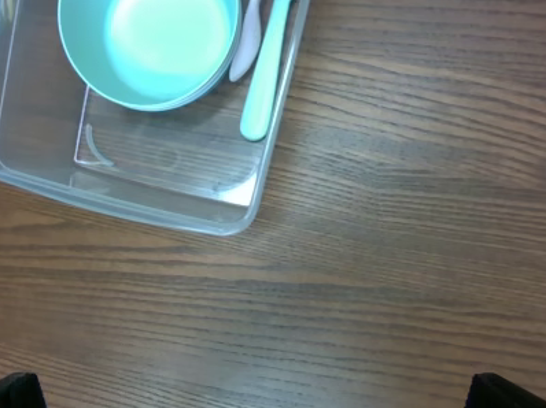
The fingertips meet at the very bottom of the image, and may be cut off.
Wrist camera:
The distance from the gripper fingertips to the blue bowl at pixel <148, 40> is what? 30.8 cm
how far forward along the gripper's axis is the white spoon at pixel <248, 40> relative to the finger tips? 29.0 cm
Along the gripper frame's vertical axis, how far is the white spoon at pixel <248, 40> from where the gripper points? Up 6.7 cm
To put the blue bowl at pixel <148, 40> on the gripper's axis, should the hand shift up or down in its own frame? Up
